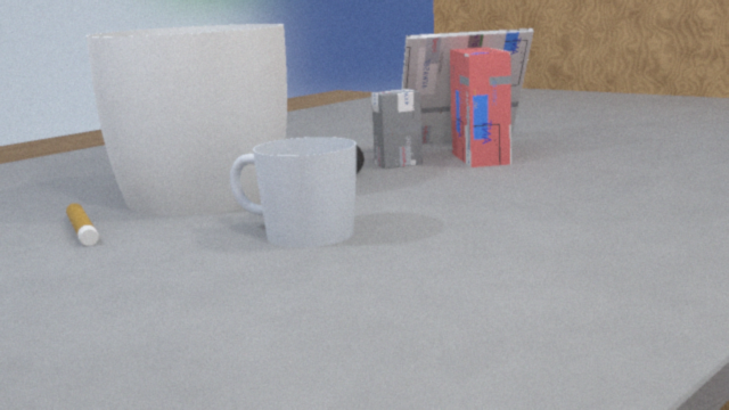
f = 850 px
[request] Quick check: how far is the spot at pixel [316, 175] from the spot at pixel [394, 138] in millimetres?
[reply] ~343 millimetres
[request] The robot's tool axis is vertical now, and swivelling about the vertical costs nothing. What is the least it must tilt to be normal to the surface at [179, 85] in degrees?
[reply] ~89°
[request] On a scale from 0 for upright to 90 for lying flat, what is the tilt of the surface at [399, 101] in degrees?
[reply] ~0°
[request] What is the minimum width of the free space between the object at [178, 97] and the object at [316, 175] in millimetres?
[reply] ~55 millimetres
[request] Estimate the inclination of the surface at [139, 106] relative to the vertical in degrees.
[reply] ~3°
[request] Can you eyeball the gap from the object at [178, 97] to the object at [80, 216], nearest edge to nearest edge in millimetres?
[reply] ~46 millimetres
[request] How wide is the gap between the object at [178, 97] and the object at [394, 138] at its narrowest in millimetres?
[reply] ~132 millimetres
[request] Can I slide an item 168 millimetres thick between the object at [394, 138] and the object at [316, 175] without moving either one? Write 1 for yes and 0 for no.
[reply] 1
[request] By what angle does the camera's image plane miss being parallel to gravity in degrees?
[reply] ~14°
